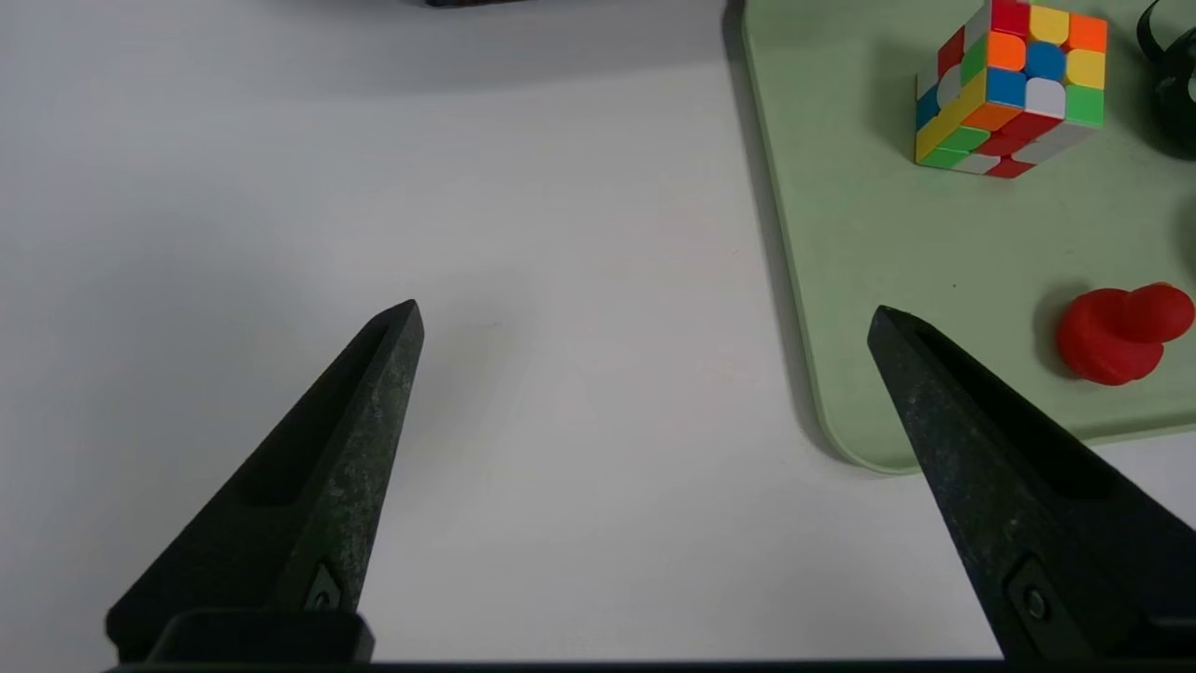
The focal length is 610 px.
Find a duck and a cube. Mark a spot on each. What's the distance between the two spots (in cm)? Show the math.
Duck: pixel (1117, 333), depth ≈ 27.6 cm
Cube: pixel (1014, 89), depth ≈ 26.2 cm
Gap in the image plane ≈ 12.1 cm
Depth gap = 27.6 − 26.2 = 1.4 cm
Distance = √(gap in the image plane² + depth gap²) = √(12.1² + 1.4²) = 12.2 cm
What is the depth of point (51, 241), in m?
0.278
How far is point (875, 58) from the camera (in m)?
0.324
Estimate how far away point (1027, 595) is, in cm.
7.8
